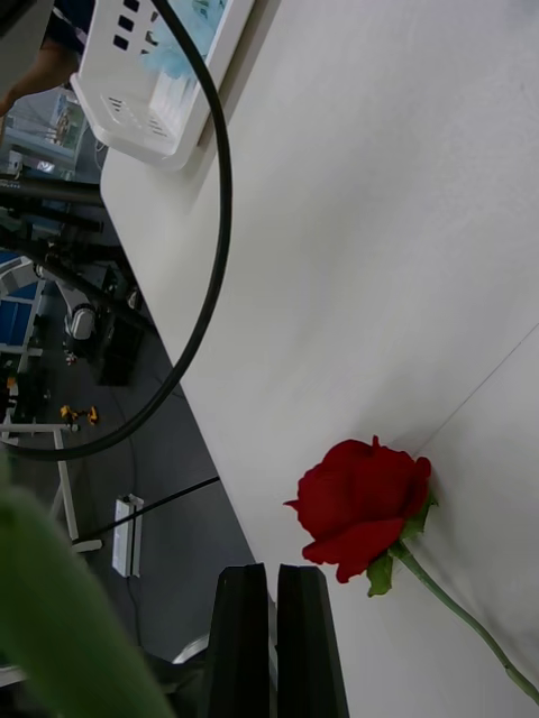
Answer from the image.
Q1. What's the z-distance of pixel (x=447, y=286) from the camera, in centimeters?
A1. 27.6 cm

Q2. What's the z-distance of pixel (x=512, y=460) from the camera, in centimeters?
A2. 23.6 cm

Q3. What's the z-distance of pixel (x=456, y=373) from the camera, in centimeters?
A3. 26.6 cm

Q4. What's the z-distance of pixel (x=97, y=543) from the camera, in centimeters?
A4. 277.8 cm

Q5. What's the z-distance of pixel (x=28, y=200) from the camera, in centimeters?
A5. 118.7 cm

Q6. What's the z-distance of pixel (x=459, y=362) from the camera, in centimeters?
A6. 26.5 cm

